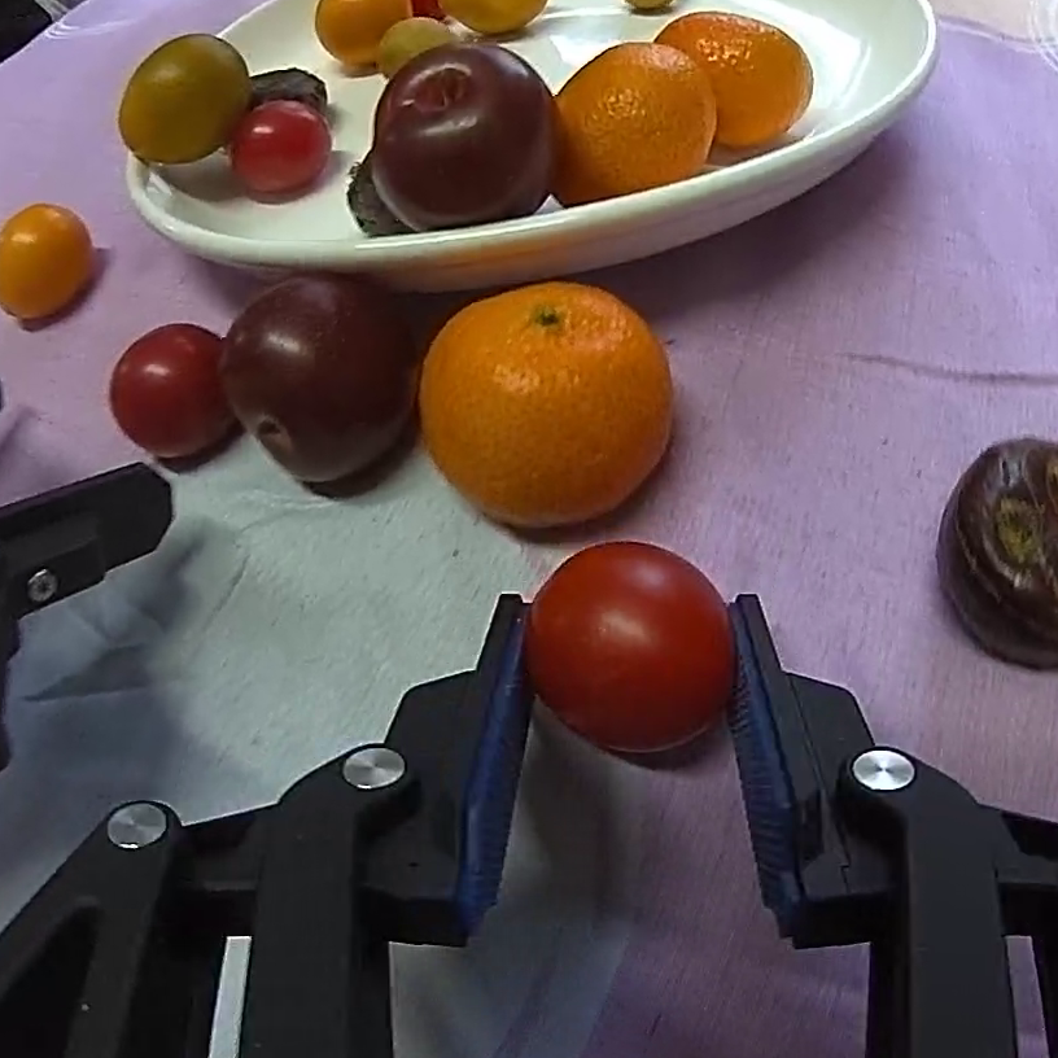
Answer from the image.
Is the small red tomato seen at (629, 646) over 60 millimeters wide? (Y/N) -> N
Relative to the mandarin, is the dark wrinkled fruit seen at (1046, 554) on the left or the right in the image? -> right
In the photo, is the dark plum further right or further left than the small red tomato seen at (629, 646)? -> left
